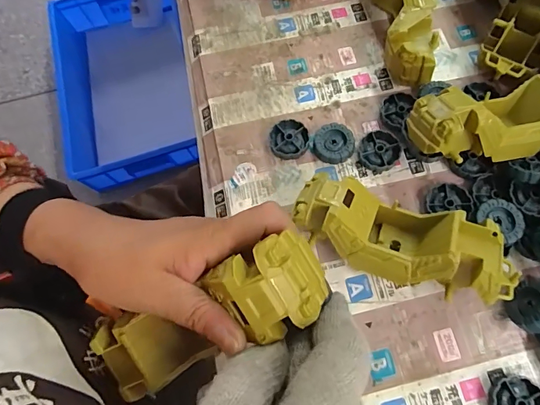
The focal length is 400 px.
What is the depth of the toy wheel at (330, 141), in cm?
38.5
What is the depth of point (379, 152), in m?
0.372
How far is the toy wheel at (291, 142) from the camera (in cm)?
39.0
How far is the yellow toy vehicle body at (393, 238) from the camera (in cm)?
32.1
